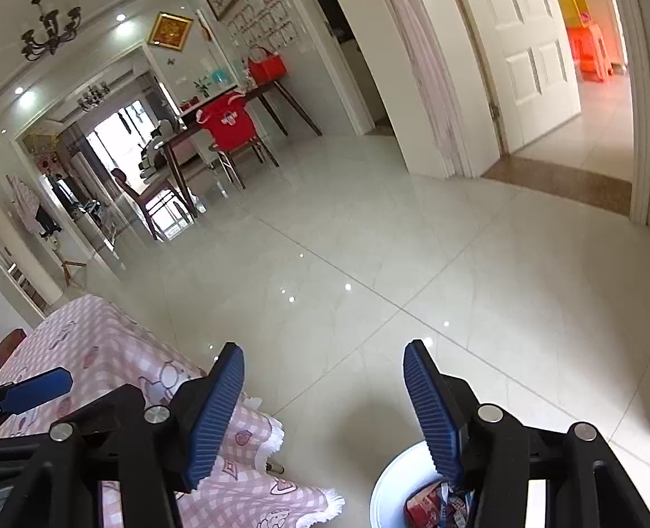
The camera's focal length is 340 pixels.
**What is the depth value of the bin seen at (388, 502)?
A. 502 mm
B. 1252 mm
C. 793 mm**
A. 502 mm

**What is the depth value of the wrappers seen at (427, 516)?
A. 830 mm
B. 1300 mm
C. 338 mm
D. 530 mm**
D. 530 mm

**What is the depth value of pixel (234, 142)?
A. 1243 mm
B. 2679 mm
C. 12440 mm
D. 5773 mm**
B. 2679 mm

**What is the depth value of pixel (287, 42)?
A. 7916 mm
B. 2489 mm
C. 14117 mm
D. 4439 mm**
B. 2489 mm

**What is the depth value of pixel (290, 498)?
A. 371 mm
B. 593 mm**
A. 371 mm

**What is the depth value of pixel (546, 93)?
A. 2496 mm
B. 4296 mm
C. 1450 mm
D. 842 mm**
C. 1450 mm

